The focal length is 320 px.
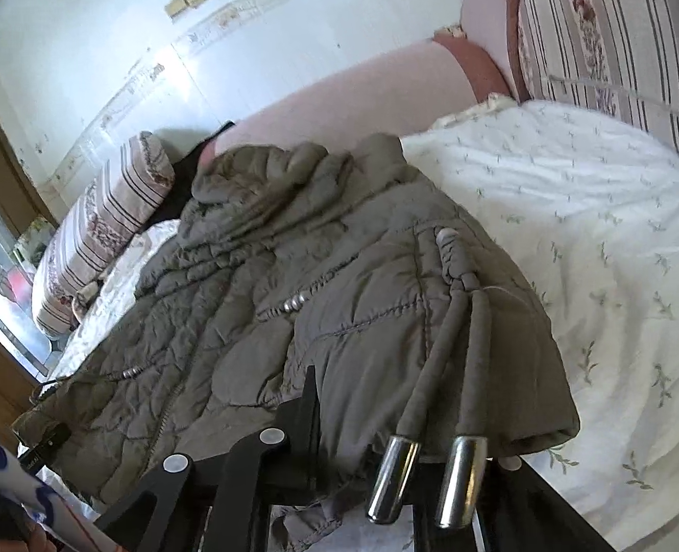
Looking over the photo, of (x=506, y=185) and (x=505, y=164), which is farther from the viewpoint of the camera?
(x=505, y=164)

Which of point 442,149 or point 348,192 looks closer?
point 348,192

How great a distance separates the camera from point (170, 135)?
3.041 feet

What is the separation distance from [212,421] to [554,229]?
324mm

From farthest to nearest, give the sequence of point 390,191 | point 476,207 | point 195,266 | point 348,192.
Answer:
point 195,266 → point 348,192 → point 390,191 → point 476,207

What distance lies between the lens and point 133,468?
0.181 metres

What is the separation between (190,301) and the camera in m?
0.387

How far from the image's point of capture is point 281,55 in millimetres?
791

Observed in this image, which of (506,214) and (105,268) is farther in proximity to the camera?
(105,268)

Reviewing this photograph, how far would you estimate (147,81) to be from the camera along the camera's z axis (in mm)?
796

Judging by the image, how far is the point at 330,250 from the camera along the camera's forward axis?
0.321m

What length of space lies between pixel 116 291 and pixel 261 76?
778mm

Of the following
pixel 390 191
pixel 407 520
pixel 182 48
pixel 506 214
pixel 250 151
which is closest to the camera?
pixel 407 520

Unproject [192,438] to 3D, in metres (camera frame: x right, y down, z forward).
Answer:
(-0.105, 0.114, 0.183)

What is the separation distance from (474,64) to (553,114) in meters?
0.246

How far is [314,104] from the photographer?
65.3 centimetres

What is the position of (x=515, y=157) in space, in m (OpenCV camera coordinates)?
(0.245, -0.170, 0.368)

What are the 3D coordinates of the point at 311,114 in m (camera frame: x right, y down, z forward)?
(-0.064, -0.374, 0.654)

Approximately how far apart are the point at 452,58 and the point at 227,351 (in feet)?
2.459

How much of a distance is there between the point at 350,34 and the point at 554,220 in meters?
0.867

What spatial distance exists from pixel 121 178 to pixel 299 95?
54.7 cm

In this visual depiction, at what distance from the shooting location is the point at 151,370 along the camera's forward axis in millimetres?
292

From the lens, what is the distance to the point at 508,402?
0.069 meters
